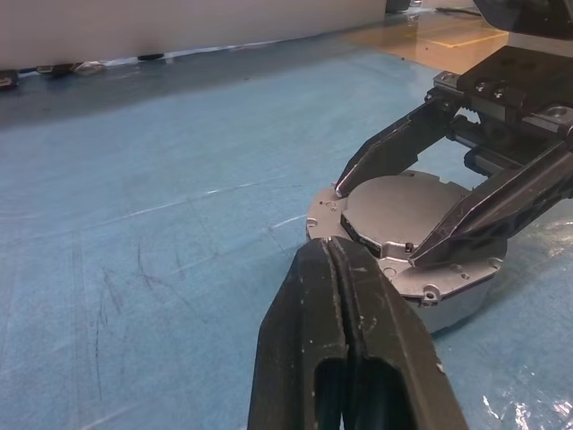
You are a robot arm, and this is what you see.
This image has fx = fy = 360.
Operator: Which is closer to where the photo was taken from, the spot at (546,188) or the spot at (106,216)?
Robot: the spot at (546,188)
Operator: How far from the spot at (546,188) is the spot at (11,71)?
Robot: 76.5 centimeters
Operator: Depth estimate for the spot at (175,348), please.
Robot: 17.2 centimeters
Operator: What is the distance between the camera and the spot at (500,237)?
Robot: 13.7 centimeters
